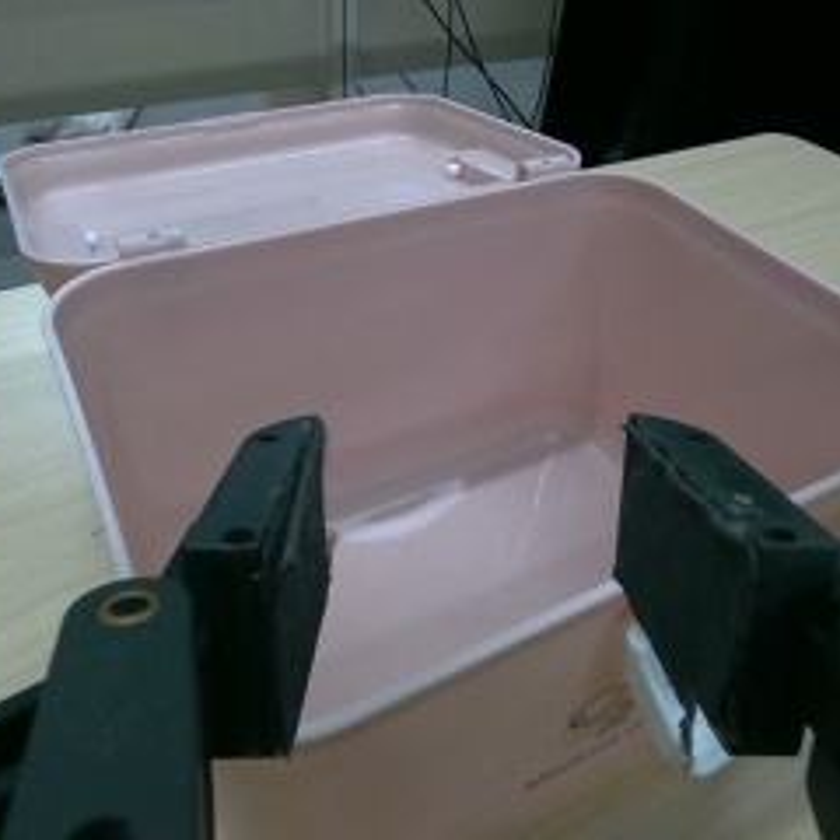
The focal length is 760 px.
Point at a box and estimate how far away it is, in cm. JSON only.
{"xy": [470, 323], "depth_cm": 30.6}
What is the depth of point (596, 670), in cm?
16.7
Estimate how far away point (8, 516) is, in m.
0.310
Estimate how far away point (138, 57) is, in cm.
140.3
